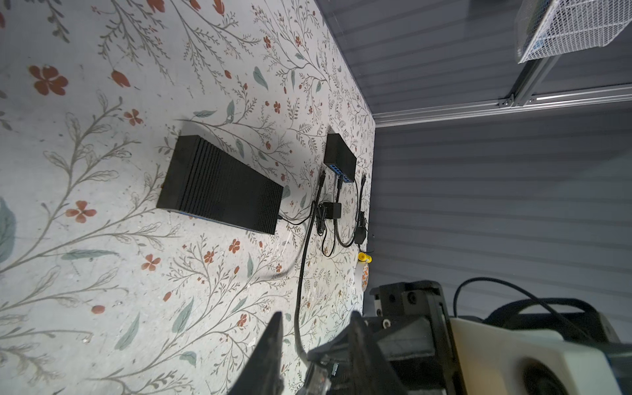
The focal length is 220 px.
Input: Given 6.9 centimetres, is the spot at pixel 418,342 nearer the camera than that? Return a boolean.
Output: False
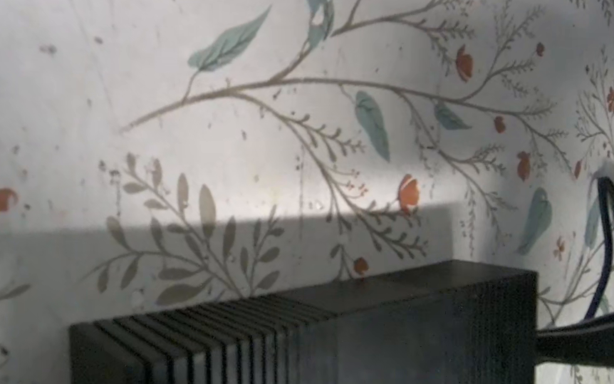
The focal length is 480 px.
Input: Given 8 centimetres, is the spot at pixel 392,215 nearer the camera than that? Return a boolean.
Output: False
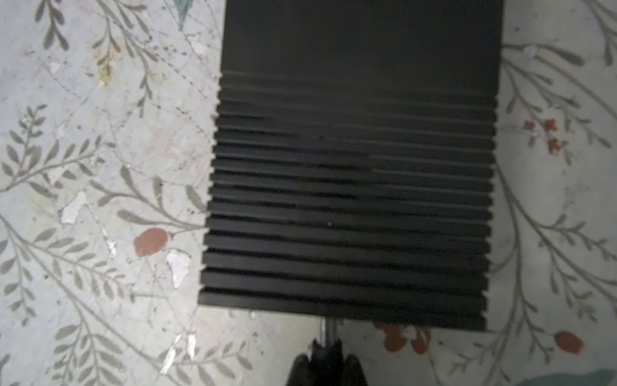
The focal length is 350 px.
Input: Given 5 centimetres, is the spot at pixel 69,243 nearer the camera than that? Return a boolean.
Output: False
